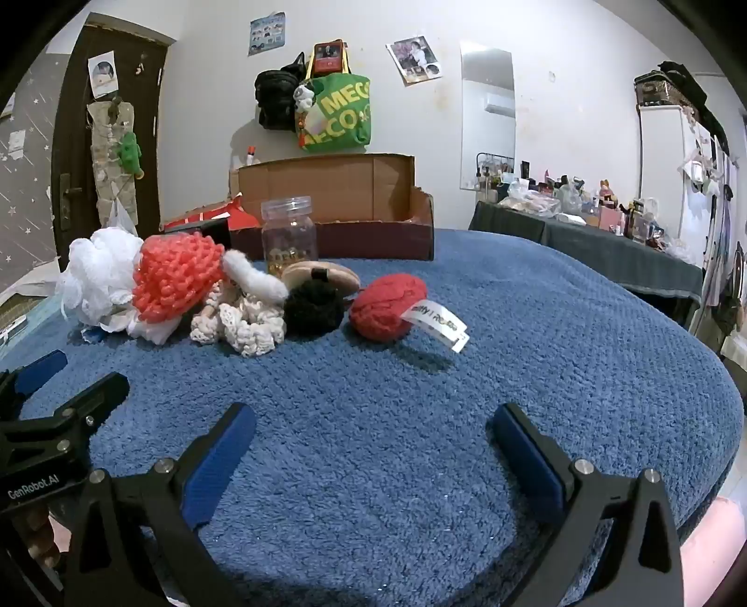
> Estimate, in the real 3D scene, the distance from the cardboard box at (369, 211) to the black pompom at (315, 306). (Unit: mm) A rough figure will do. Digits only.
421
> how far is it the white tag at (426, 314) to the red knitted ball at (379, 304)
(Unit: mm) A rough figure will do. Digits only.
27
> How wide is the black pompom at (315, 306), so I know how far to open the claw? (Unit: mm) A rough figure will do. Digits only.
35
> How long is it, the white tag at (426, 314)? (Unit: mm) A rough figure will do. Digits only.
32
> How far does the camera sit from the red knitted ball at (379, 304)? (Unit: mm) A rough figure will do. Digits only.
148
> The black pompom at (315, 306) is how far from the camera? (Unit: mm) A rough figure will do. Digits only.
153
